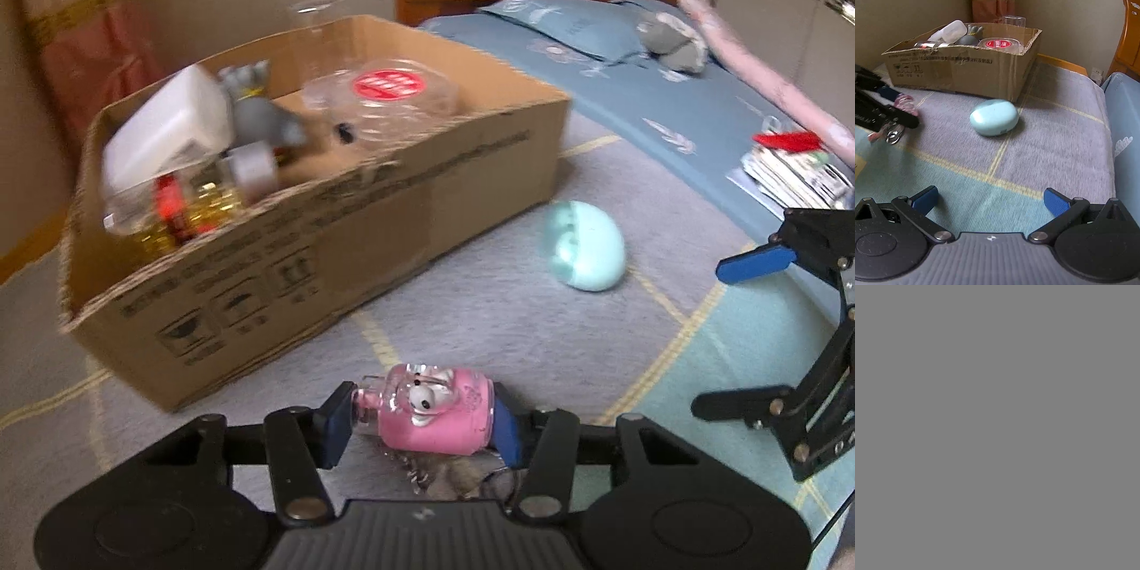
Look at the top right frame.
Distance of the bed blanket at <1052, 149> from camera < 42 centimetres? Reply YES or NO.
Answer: YES
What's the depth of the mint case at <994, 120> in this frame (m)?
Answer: ~0.183 metres
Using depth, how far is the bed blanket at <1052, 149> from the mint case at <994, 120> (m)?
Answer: ~0.076 metres
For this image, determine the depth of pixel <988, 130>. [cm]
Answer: ~18.3 centimetres
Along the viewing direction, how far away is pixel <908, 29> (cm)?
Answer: ~43.3 centimetres
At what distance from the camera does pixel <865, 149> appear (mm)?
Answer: ~172 millimetres
